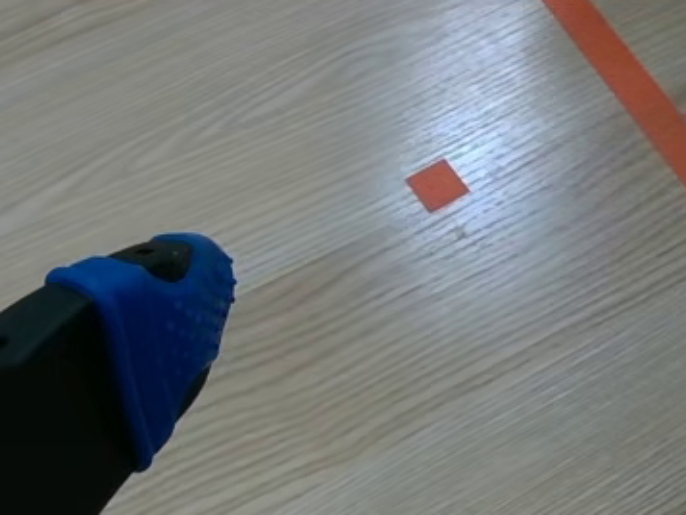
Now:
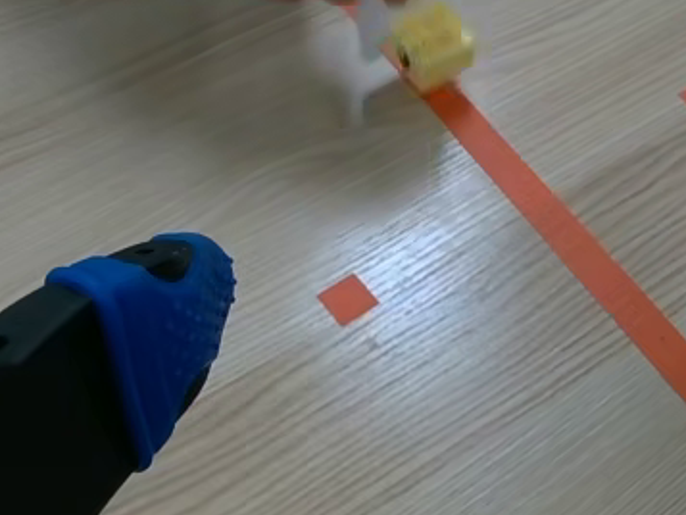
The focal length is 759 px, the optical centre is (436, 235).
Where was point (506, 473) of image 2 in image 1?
[591, 375]
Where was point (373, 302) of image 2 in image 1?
[464, 190]
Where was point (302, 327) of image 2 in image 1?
[388, 211]
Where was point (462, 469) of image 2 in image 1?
[545, 367]
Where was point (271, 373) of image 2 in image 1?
[355, 255]
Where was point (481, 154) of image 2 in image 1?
[585, 43]
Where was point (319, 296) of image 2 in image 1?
[408, 180]
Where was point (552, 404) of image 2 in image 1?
[644, 309]
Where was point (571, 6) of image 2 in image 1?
out of view
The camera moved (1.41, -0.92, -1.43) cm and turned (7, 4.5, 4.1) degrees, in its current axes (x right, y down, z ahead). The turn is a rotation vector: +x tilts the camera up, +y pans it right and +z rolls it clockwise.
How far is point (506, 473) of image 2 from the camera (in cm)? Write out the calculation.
Match in image 1: (591, 375)
Lens distortion: small
Corrected for the turn = (591, 375) rotated by (-7, -4.5, -4.1) degrees = (546, 461)
Parallax in x = 546 - 506 = 40 px
Pixels from centre = 546 - 436 = 110 px
Depth = (focal length × move right - pixels from centre × move ahead) / parallax = (759 × 1.41 - 110 × (-1.43)) / 40 = (1070.19 - (-157.3)) / 40 = 1227.49 / 40 = 30.7 cm
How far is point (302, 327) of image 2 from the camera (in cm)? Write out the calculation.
Match in image 1: (388, 211)
Lens distortion: small
Corrected for the turn = (388, 211) rotated by (-7, -4.5, -4.1) degrees = (329, 310)
Parallax in x = 329 - 302 = 27 px
Pixels from centre = 329 - 436 = -107 px
Depth = (focal length × move right - pixels from centre × move ahead) / parallax = (759 × 1.41 - (-107) × (-1.43)) / 27 = (1070.19 - 153.01) / 27 = 917.18 / 27 = 34.0 cm
